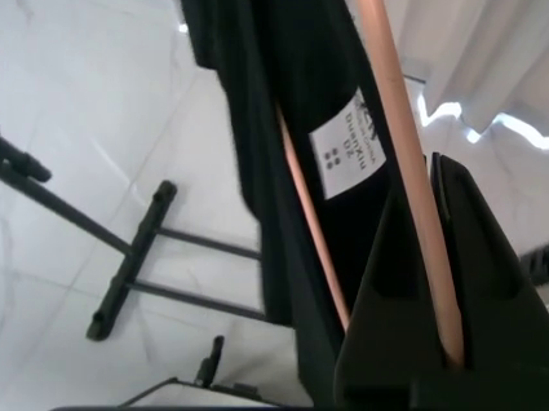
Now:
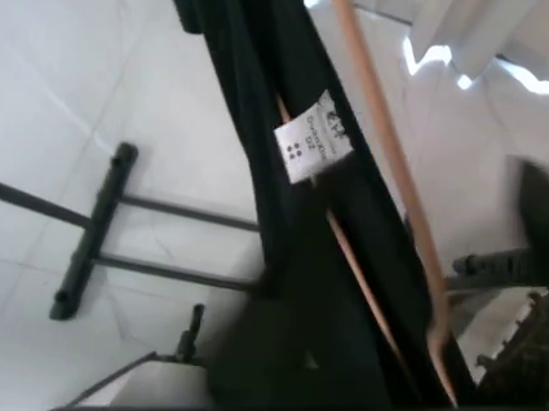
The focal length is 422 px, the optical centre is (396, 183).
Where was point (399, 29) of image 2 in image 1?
[414, 86]
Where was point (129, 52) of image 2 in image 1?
[178, 104]
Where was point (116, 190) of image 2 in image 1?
[156, 222]
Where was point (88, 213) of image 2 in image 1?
[129, 241]
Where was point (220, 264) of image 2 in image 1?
[245, 295]
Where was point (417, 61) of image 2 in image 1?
[430, 115]
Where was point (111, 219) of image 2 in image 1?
[149, 248]
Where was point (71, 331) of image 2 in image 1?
[103, 351]
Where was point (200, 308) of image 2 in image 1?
[221, 339]
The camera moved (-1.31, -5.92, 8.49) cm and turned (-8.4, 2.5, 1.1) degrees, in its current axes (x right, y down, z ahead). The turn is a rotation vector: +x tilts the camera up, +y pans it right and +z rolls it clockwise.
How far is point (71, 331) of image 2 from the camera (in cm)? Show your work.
Same point in image 1: (103, 351)
Lens distortion: too large to triangulate
Estimated depth ~ 88.9 cm
